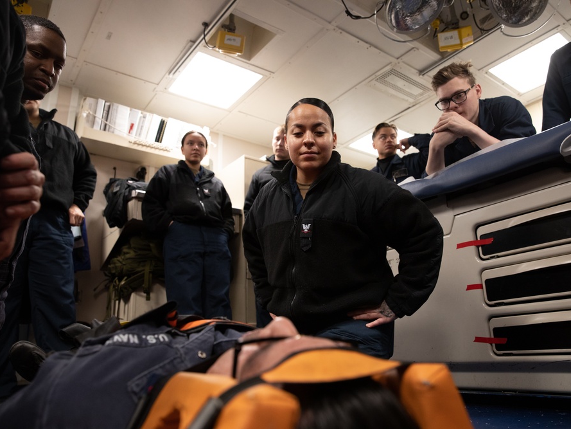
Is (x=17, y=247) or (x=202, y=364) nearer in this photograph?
(x=202, y=364)

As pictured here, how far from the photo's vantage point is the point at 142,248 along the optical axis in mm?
3347

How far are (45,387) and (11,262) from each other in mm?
819

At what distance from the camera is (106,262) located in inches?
152

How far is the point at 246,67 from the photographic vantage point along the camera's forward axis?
4023 millimetres

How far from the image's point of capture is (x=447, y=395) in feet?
1.77

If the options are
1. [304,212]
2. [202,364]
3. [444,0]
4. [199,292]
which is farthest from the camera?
[199,292]

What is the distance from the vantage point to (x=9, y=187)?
0.78 meters

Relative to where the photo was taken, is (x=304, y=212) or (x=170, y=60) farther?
(x=170, y=60)

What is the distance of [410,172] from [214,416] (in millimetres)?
2845

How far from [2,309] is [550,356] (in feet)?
6.30

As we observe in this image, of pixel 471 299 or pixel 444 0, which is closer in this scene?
pixel 471 299

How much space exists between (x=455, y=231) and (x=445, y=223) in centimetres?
6

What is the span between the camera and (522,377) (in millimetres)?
1565

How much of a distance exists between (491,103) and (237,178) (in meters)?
2.38

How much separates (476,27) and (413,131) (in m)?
1.83

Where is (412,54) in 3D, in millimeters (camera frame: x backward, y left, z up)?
(-3918, -1235, 1554)

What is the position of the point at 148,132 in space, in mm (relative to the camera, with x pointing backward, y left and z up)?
(-4394, 1462, 881)

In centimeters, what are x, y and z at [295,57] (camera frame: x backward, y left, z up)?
(-392, -9, 151)

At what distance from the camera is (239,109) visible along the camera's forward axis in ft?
15.7

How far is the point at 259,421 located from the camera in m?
0.42

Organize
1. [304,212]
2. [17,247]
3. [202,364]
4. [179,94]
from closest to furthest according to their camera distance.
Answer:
[202,364]
[17,247]
[304,212]
[179,94]

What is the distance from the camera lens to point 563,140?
56.1 inches
